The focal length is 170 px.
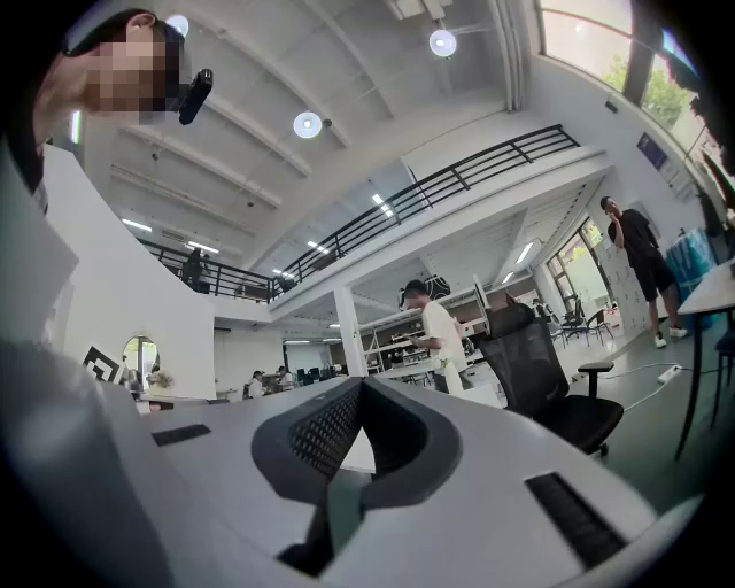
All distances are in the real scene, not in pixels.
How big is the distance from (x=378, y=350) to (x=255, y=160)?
19.661ft

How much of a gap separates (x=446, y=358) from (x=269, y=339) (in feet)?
18.169

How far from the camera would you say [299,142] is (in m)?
3.719

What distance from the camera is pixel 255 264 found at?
5787mm

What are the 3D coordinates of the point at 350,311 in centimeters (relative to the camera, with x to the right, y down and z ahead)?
(-26.6, 35.0, 292.9)

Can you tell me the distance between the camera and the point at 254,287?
4.223 m

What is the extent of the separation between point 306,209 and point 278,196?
179.4cm

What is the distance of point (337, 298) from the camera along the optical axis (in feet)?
9.953

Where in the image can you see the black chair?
(541, 369)

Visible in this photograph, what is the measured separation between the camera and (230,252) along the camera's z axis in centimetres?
613.9

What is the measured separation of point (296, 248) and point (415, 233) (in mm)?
6101

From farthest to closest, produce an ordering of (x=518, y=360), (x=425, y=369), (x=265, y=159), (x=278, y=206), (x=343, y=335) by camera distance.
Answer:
(x=278, y=206), (x=265, y=159), (x=343, y=335), (x=425, y=369), (x=518, y=360)

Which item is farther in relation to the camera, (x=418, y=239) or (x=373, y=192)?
(x=373, y=192)

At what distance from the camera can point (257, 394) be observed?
10.413 ft

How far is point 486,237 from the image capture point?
2814 millimetres

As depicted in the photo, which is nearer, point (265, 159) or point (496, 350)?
point (496, 350)

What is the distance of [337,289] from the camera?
10.056 feet

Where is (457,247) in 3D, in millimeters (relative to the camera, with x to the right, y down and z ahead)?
(1729, -833, 3012)
